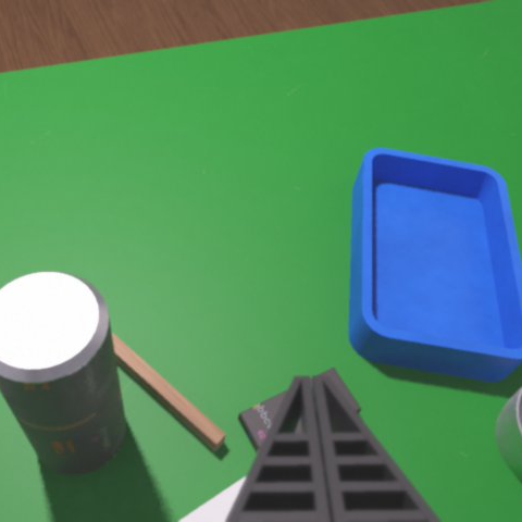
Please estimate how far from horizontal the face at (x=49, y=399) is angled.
90°.

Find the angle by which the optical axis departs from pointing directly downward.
37°.

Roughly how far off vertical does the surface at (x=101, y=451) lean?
0°.

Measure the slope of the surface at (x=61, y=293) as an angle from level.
0°.

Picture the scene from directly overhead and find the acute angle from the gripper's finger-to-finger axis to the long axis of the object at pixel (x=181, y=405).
40°.

